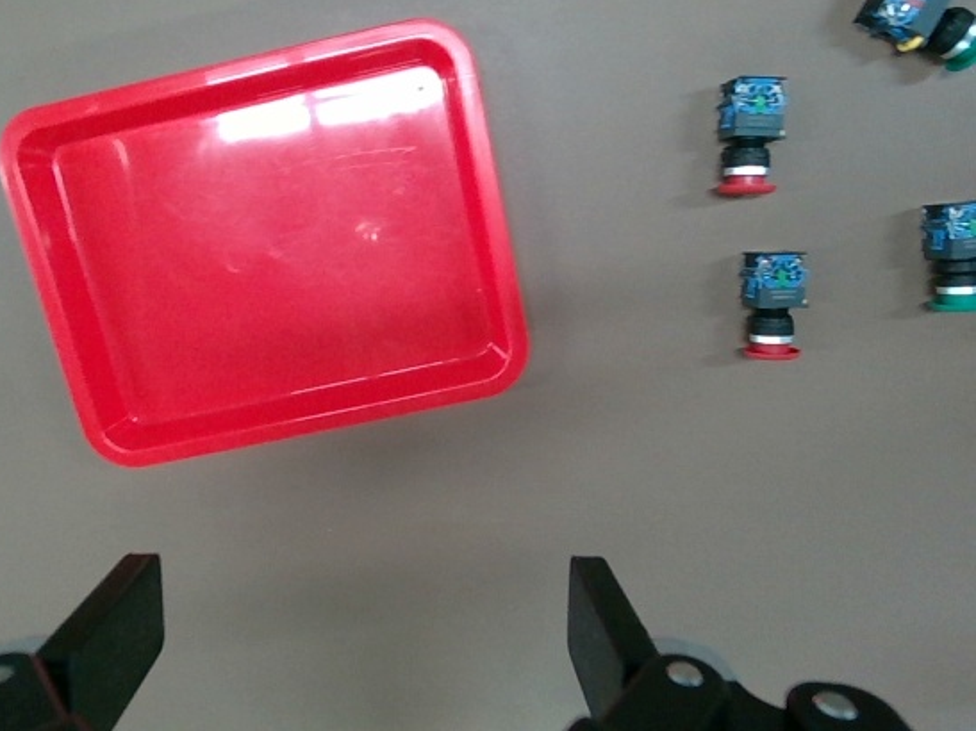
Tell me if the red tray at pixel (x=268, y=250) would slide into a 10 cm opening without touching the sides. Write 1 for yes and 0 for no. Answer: 0
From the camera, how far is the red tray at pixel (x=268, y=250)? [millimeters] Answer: 505 mm
